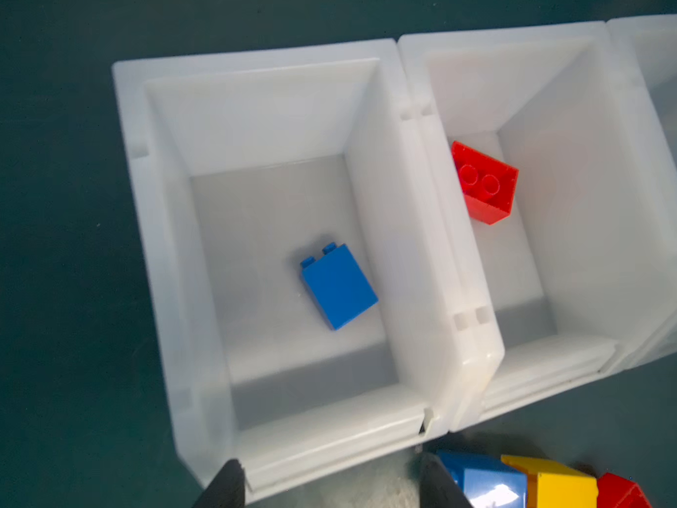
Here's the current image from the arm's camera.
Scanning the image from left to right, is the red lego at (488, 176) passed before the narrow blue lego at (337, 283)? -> No.
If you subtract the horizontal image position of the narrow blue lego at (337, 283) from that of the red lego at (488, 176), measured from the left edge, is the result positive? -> Yes.
